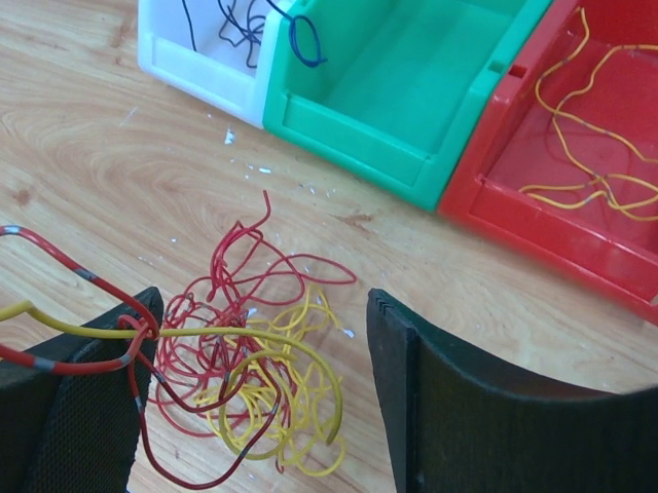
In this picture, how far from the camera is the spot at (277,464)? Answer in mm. 235
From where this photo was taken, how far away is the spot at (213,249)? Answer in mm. 287
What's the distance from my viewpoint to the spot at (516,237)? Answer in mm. 233
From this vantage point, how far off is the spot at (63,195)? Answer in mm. 320
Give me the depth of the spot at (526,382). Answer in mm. 77
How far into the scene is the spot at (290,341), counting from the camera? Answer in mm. 247
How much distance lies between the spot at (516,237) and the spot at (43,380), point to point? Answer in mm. 218
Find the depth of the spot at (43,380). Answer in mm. 71
